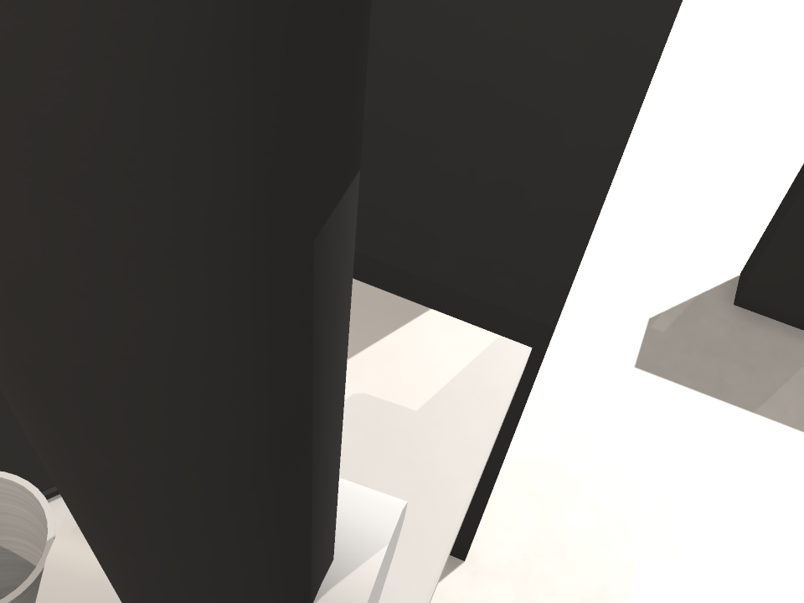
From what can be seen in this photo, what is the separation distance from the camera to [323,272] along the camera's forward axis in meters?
0.17

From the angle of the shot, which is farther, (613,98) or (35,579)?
(613,98)

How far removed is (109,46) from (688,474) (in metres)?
1.40

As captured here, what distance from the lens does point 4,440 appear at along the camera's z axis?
566 millimetres

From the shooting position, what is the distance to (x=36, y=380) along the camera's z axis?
171 mm

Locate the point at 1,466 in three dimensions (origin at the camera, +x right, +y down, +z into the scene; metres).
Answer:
(-0.231, 0.095, 0.555)

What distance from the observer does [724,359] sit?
1560 millimetres

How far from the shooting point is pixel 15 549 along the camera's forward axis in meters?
0.47

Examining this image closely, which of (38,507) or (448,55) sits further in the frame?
(448,55)

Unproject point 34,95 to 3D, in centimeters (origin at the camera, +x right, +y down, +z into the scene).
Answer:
(-4.1, -2.3, 10.9)

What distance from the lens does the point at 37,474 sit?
1.818 ft

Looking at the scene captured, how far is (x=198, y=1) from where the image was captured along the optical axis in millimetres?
105

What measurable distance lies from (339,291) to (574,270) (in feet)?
2.22

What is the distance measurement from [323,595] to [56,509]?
10.66 inches

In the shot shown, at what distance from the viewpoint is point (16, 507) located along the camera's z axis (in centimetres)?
44.9

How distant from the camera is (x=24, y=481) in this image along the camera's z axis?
1.425 ft

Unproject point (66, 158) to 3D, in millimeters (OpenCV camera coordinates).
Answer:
(-41, -17, 118)

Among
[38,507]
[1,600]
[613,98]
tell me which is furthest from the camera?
[613,98]

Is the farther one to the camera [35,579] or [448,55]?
[448,55]

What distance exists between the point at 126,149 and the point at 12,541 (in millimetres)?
407

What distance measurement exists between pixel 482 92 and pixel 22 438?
422 mm

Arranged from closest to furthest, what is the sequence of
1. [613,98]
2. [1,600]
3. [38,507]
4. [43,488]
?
[1,600] → [38,507] → [43,488] → [613,98]

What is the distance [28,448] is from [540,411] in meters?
0.98
